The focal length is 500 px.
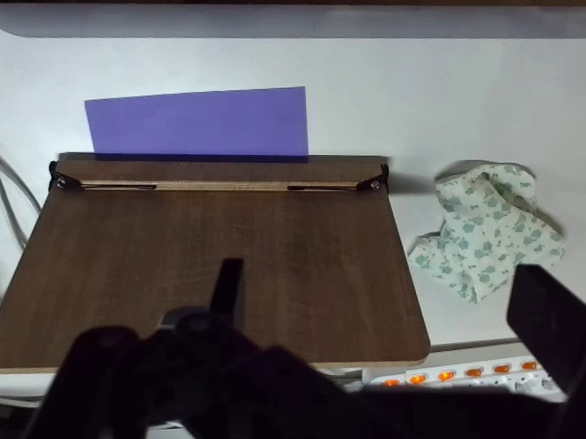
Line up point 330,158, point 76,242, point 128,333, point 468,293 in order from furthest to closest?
point 468,293 → point 330,158 → point 76,242 → point 128,333

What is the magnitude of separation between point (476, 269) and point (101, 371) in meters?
0.621

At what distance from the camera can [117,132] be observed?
0.594m

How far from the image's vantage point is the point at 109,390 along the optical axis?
91 mm

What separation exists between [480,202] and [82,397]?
59.7 centimetres

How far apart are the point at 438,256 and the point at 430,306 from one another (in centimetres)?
10.0

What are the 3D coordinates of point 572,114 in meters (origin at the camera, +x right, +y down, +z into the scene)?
(0.353, -0.133, 0.632)

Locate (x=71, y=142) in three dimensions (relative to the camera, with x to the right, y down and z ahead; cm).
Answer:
(-26.6, -9.2, 59.5)

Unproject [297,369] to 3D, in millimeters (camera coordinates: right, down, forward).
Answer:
(1, 28, 92)

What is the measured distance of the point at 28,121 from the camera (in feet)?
1.903

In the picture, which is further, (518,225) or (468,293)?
(468,293)

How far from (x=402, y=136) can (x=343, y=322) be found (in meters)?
0.270

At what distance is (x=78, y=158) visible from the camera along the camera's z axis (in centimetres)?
60.3

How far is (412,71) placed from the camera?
59.4 cm

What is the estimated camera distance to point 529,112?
62.6 cm

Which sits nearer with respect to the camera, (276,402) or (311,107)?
(276,402)

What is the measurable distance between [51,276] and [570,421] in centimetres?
50.0

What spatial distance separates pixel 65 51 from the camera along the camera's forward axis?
0.553 meters

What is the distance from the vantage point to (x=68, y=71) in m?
0.561

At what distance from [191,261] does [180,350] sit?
410mm

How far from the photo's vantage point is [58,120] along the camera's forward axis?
0.582 metres

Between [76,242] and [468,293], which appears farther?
[468,293]

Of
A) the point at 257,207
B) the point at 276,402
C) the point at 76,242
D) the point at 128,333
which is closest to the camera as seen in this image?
the point at 276,402
